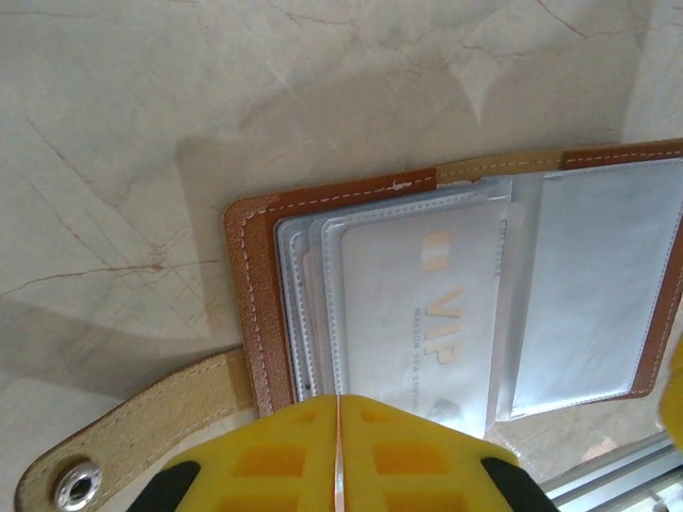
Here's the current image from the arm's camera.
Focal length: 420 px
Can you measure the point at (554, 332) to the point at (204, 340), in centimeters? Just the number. 11.6
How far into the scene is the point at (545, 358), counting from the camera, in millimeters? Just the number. 148
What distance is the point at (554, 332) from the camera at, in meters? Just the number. 0.144
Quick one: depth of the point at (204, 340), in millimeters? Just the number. 110
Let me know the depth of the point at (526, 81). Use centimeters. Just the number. 11.9
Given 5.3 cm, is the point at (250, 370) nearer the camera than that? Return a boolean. false
